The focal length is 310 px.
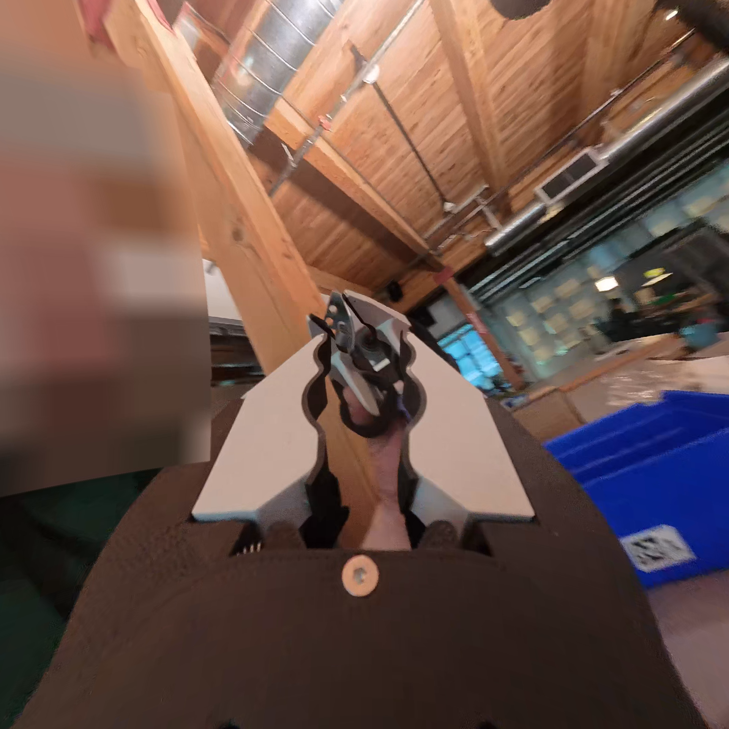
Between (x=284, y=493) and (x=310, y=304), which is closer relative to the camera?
(x=284, y=493)

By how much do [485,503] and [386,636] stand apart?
0.106ft

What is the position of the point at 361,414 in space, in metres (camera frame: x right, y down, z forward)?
(-0.002, 0.036, 0.218)

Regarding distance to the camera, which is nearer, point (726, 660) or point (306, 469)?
point (306, 469)

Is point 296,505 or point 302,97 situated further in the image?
point 302,97

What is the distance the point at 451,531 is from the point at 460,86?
3706mm

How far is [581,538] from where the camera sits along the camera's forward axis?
0.06 metres

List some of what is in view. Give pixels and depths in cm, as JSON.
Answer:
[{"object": "blue bin", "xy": [650, 473], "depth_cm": 26.5}, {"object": "holed beam", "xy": [336, 315], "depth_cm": 18.0}]

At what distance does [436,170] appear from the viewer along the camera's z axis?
3631 mm

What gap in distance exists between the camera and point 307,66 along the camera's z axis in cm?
212.5

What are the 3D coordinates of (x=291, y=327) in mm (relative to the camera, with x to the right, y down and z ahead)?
(-179, -91, 754)

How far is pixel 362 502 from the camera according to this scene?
0.66 m

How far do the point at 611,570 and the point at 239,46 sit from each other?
6.610ft

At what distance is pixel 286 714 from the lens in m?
0.04

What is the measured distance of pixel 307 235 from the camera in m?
3.55

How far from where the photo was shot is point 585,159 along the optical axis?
376.0 cm

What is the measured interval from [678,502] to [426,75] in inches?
136.55

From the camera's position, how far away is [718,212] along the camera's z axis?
470.6cm
